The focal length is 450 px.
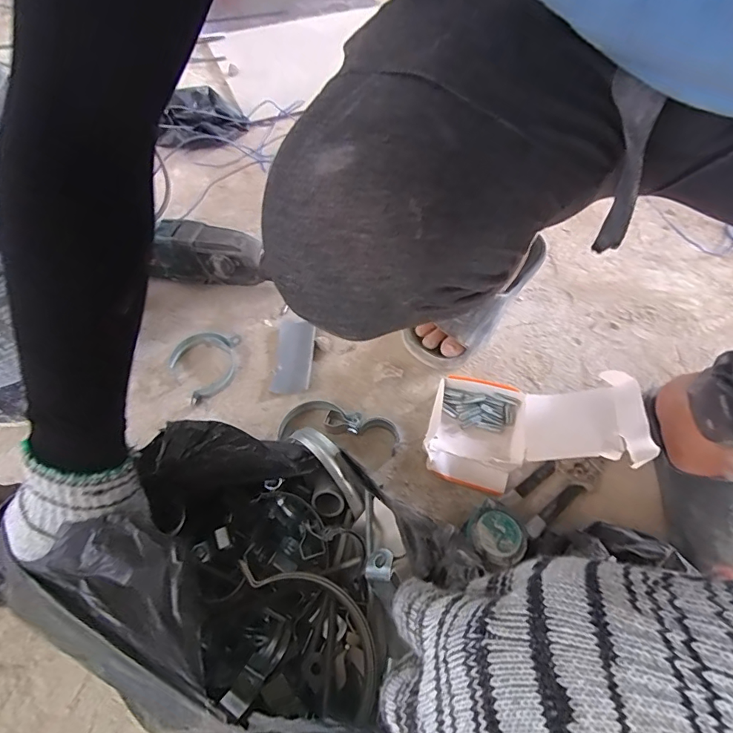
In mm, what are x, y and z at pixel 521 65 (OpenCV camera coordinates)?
(95, -184, 277)

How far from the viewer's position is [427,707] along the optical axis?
164mm

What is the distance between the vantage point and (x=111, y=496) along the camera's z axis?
0.33 metres

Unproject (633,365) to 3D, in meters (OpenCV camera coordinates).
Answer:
(0.380, -0.002, 0.645)

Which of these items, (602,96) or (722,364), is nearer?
(602,96)

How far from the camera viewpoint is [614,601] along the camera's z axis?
154mm

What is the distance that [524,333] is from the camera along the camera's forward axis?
682mm

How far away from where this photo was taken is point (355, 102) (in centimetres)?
23.9

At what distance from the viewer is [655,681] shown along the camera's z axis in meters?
0.14

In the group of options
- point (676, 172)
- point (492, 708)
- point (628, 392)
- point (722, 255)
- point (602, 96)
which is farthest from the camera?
point (722, 255)

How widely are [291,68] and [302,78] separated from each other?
43mm

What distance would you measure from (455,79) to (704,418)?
428mm

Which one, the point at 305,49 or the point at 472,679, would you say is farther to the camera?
the point at 305,49

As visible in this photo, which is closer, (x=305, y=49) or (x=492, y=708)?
(x=492, y=708)

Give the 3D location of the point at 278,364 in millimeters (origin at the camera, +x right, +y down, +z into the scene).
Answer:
(-129, -3, 664)

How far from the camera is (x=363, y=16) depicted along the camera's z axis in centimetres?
152.6

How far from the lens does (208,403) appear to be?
2.070 feet

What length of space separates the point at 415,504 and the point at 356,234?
0.40m

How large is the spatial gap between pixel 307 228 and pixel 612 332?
59.9 centimetres

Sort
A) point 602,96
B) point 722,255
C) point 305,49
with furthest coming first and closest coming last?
point 305,49 → point 722,255 → point 602,96

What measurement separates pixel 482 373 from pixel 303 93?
119.4 cm

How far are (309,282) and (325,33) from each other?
5.006 feet

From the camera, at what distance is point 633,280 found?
0.73 meters
